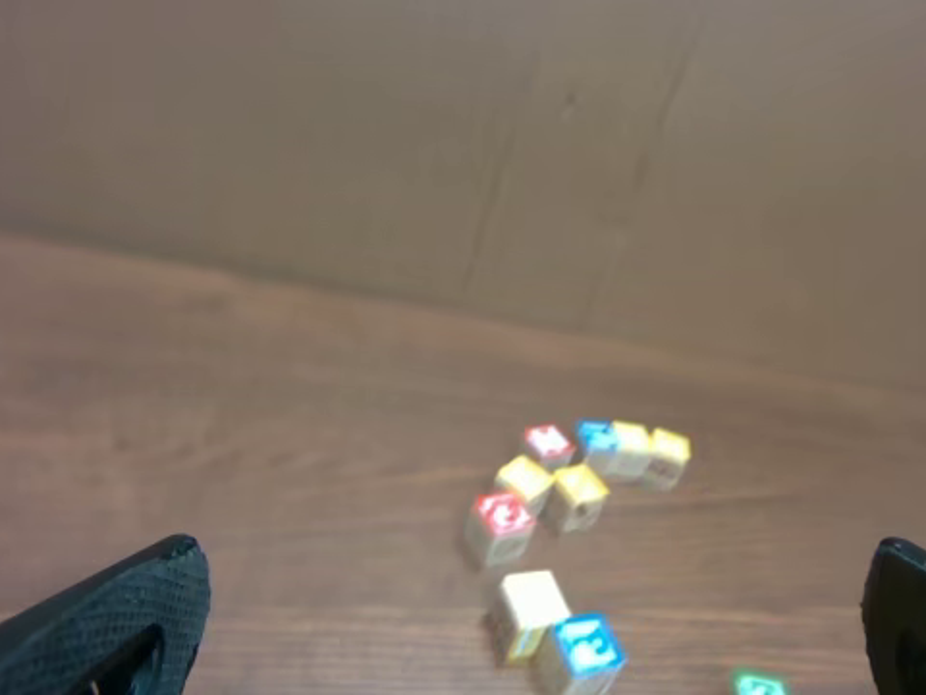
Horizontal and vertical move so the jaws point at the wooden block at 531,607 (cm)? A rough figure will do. right 0 / down 19
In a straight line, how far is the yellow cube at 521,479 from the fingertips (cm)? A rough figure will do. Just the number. 32
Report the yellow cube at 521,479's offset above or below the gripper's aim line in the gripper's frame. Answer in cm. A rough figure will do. down 18
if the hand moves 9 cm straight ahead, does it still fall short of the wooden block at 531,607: Yes
